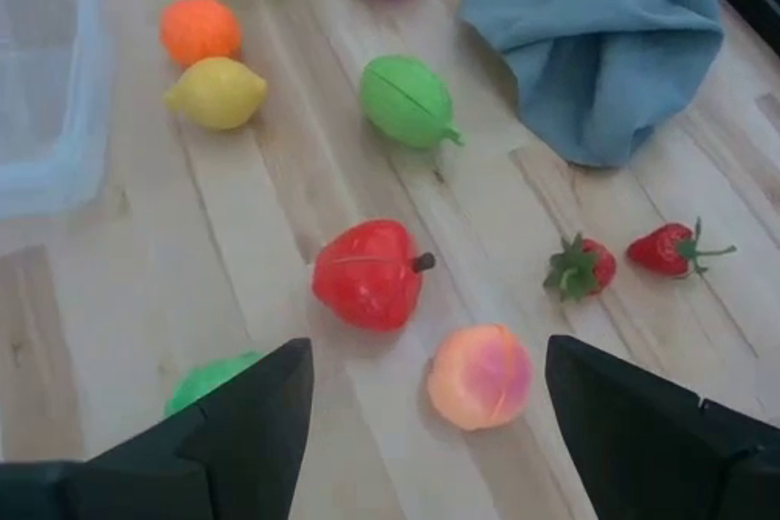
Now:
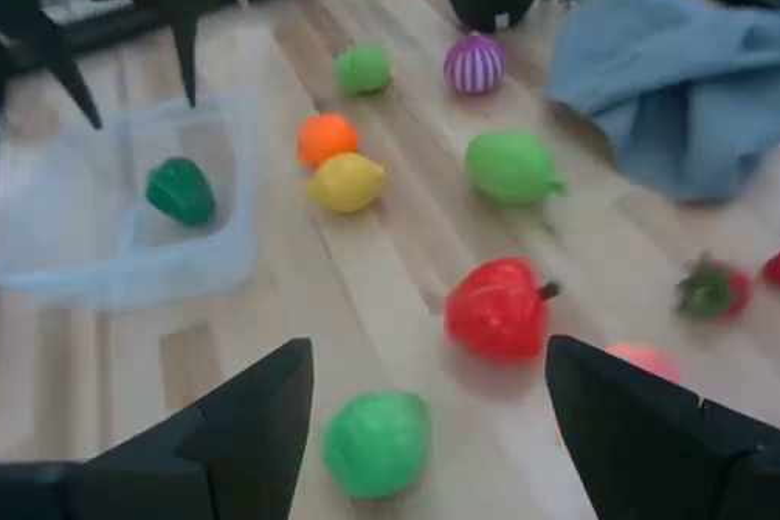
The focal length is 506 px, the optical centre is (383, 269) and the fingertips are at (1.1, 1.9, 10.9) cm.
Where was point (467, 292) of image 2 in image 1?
[338, 256]
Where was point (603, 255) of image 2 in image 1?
[489, 214]
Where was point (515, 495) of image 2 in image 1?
[364, 457]
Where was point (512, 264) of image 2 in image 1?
[390, 228]
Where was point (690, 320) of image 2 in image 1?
[557, 295]
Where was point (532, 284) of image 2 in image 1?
[407, 254]
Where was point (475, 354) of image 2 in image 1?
[340, 316]
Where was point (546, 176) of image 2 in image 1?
[443, 122]
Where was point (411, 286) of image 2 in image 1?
[285, 226]
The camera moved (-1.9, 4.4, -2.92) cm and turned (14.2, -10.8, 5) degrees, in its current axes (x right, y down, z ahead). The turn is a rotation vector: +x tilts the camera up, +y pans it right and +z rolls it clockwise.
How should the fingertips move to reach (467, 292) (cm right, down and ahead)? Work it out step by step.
Same point in image 1: (338, 256)
Lens distortion: small
With the camera's turn undone = (338, 256) rotated by (-14.2, 10.8, -5) degrees = (439, 383)
Parallax in y = 383 - 292 = 91 px
Pixels from centre = 383 - 269 = 114 px
Depth = (focal length * move down - pixels from centre * move ahead) / parallax = (506 * 4.4 - 114 * (-2.92)) / 91 = (2226.4 - (-332.88)) / 91 = 2559.28 / 91 = 28.1 cm
Right of the camera = (x - centre x) * depth / focal length = (467 - 383) * 28.1 / 506 = 4.7 cm
Down from the camera = (y - centre y) * depth / focal length = (292 - 269) * 28.1 / 506 = 1.3 cm
From the fingertips = (right, down, depth) - fingertips = (4.7, 1.3, 28.1) - (1.1, 1.9, 10.9) = (3.6, -0.6, 17.2) cm
Would the fingertips close on that exact spot? no
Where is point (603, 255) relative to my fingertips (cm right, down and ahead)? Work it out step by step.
Same point in image 1: (489, 214)
Lens distortion: small
With the camera's turn undone = (489, 214) rotated by (-14.2, 10.8, -5) degrees = (595, 327)
Parallax in y = 327 - 255 = 72 px
Pixels from centre = 327 - 269 = 58 px
Depth = (focal length * move down - pixels from centre * move ahead) / parallax = (506 * 4.4 - 58 * (-2.92)) / 72 = (2226.4 - (-169.36)) / 72 = 2395.76 / 72 = 33.3 cm
Right of the camera = (x - centre x) * depth / focal length = (603 - 383) * 33.3 / 506 = 14.5 cm
Down from the camera = (y - centre y) * depth / focal length = (255 - 269) * 33.3 / 506 = -0.9 cm
From the fingertips = (right, down, depth) - fingertips = (14.5, -0.9, 33.3) - (1.1, 1.9, 10.9) = (13.4, -2.8, 22.4) cm
Would the fingertips close on that exact spot? no
